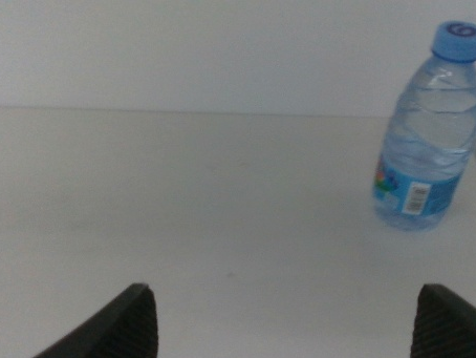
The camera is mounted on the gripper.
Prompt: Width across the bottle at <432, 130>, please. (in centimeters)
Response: 5.9 cm.

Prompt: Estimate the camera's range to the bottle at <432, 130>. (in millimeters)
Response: 338 mm.

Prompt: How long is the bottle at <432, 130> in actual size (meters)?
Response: 0.167 m.

